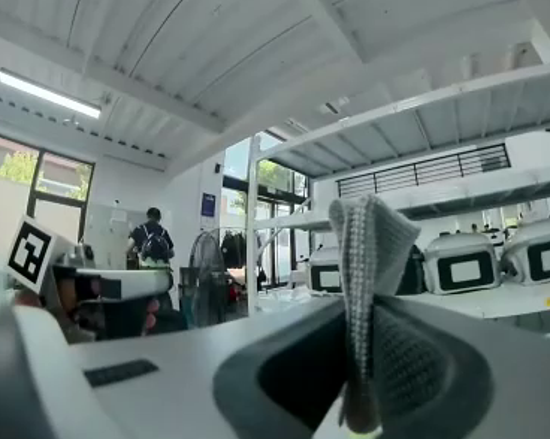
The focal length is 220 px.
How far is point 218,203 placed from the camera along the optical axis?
16.156 feet

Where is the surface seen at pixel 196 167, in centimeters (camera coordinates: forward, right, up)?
(460.9, -159.9, 98.2)

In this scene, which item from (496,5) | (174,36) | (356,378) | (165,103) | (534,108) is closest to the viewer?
(356,378)

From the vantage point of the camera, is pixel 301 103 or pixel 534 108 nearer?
pixel 534 108

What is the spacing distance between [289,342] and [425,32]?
2139 mm

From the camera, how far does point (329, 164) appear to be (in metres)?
1.55

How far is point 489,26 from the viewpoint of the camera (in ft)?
2.44

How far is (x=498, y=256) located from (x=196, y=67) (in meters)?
2.75

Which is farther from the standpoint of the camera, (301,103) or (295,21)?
(301,103)

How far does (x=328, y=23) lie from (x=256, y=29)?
2.066ft

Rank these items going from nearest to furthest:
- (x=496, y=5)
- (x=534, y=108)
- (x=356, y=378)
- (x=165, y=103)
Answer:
(x=356, y=378), (x=534, y=108), (x=496, y=5), (x=165, y=103)

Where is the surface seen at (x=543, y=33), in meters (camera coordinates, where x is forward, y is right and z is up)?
(0.433, 1.656, 1.232)

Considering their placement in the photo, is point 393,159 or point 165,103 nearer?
point 393,159

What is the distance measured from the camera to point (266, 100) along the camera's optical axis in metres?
2.35

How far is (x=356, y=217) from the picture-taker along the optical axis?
95 mm

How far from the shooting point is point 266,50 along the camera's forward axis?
5.538 ft

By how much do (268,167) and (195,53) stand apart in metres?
4.15

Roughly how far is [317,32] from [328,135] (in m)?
1.14

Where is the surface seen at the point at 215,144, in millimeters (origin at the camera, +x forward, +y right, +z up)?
(3057, -833, 986)

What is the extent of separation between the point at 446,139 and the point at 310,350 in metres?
1.46

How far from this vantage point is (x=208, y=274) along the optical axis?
188.3cm

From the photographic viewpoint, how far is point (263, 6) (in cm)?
126.6

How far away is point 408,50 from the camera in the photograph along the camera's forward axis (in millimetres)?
1236
